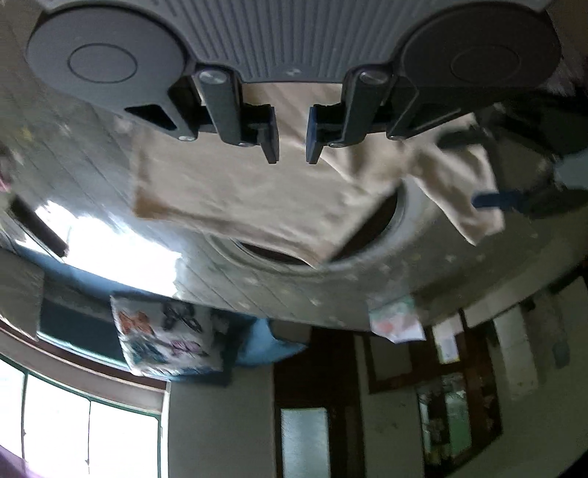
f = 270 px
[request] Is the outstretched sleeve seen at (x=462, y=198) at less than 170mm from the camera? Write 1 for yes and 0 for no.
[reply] 0
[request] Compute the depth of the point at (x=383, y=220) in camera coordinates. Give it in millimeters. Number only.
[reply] 344
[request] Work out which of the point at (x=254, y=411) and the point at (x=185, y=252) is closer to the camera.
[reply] point at (x=185, y=252)
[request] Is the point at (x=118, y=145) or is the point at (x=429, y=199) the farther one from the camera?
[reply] point at (x=429, y=199)
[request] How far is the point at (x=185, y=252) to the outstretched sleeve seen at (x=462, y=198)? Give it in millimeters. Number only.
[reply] 393
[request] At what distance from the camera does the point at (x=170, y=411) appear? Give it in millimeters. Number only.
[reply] 1177
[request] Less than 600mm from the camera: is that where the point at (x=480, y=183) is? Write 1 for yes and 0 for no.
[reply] 1
